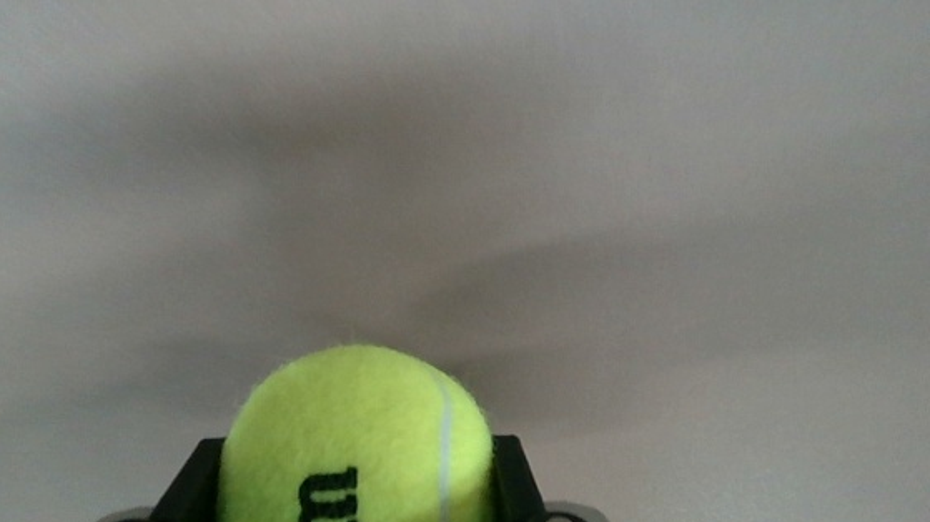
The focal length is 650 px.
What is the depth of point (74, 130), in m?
0.179
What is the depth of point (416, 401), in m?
0.134
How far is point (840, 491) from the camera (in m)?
0.219
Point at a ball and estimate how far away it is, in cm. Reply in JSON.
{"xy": [355, 512], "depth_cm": 12.2}
